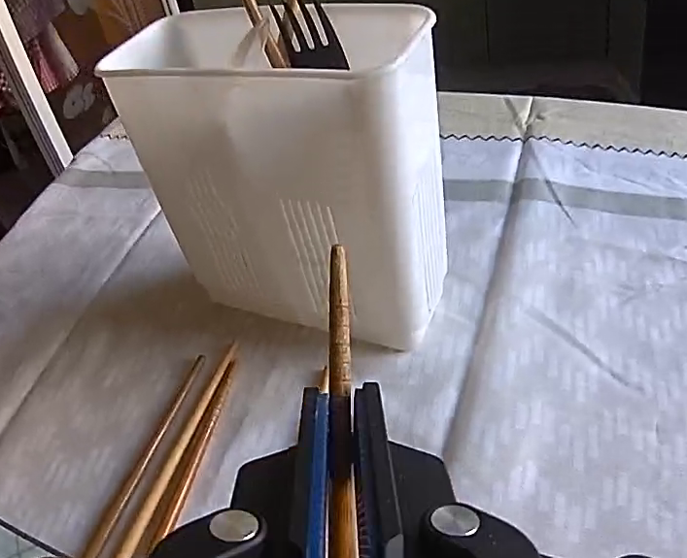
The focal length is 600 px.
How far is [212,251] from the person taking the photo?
0.997ft

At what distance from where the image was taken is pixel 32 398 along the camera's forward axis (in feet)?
1.05

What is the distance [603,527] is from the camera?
8.61 inches

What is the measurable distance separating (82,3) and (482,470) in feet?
3.99

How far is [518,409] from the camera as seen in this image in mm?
265

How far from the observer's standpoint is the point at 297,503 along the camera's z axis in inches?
3.47

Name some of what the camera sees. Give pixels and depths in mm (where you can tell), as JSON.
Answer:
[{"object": "fork", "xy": [306, 36], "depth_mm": 247}, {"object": "darker chopstick", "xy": [343, 499]}]

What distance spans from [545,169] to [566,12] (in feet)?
5.09

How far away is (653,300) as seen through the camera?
0.29m

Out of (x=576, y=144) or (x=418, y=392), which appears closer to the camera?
(x=418, y=392)

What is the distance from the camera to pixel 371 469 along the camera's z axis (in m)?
0.10

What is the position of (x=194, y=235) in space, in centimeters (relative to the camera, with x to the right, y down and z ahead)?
(-7.6, -2.2, 30.1)

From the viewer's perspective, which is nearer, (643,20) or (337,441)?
(337,441)

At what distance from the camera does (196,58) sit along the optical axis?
11.07 inches

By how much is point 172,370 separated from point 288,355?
6.6cm

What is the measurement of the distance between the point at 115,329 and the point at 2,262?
157mm

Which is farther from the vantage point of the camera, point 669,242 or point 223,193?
point 669,242

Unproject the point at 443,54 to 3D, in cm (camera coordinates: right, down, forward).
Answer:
(31.5, -69.8, 176.2)
